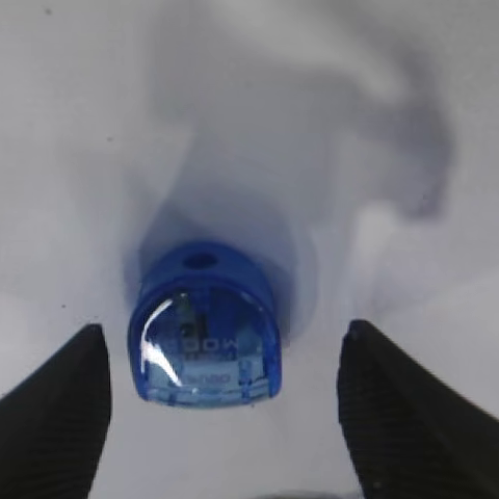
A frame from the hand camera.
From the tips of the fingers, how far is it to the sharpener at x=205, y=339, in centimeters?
approximately 0.5 cm
